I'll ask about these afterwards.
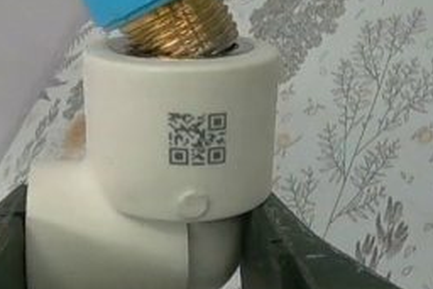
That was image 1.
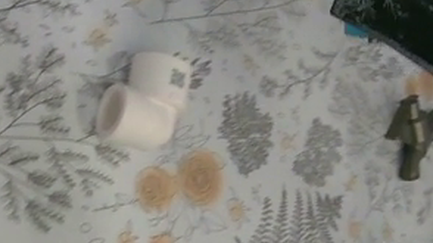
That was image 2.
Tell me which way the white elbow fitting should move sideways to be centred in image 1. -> Right
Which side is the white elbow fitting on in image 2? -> Left
